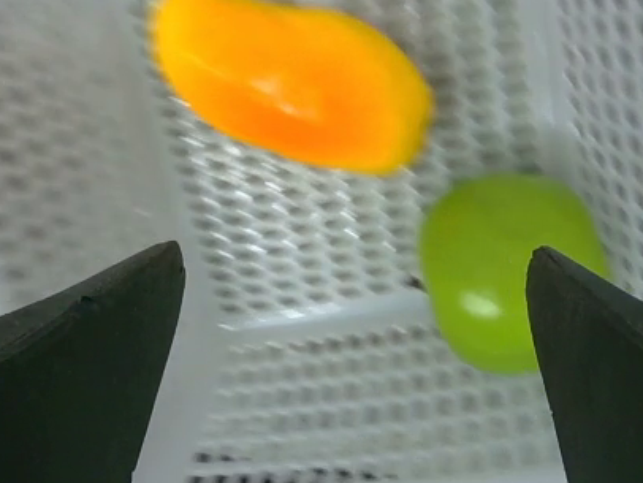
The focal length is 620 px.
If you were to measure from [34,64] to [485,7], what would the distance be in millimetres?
188

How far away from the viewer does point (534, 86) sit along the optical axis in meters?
0.263

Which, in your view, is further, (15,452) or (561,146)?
(561,146)

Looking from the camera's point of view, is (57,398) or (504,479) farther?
(504,479)

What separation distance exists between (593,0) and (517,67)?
5.4 centimetres

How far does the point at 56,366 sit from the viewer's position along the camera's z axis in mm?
99

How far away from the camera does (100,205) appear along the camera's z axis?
11.04 inches

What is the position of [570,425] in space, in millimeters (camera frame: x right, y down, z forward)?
(47, 34, 116)

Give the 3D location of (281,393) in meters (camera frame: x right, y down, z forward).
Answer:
(-0.018, 0.070, 0.299)

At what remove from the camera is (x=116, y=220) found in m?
0.289

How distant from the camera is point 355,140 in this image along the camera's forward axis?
0.235 meters

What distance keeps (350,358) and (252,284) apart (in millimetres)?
63

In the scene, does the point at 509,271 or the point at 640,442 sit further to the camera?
the point at 509,271

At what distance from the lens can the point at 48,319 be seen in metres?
0.103

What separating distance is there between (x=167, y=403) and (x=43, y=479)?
0.212 m

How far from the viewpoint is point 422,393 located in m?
0.278

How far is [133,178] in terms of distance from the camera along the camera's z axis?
0.975ft

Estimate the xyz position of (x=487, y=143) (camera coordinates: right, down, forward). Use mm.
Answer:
(76, -45, 277)

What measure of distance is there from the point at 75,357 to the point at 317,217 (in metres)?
0.206

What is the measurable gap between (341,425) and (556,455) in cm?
9.1

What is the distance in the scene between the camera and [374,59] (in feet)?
0.746

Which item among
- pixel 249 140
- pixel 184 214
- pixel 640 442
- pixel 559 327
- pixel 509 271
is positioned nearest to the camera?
pixel 640 442

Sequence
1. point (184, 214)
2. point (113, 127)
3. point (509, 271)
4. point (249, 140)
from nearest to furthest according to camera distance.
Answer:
point (509, 271), point (249, 140), point (113, 127), point (184, 214)
